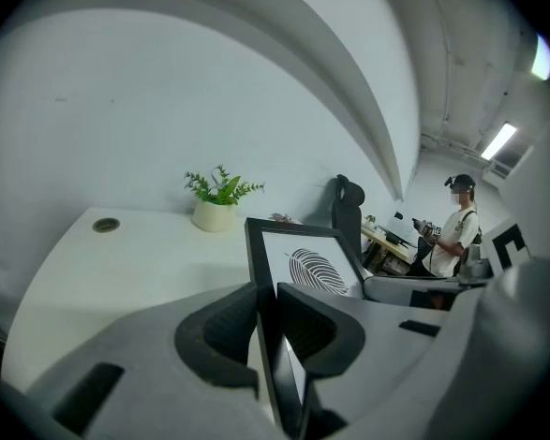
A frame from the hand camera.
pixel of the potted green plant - <216, 200>
